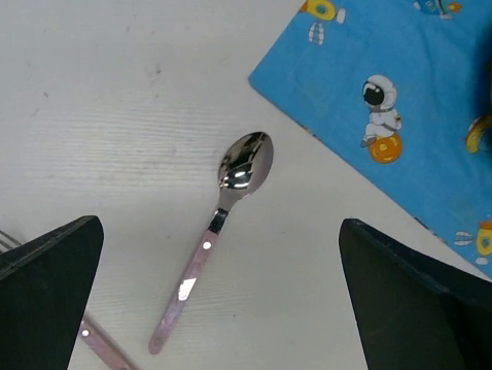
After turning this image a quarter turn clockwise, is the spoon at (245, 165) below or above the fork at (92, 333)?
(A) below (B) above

(A) below

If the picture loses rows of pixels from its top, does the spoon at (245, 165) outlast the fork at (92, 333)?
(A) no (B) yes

(A) no

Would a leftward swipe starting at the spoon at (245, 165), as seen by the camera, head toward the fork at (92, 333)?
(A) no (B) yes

(B) yes

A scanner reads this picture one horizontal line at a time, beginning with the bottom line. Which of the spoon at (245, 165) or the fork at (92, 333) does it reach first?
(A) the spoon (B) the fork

(B) the fork

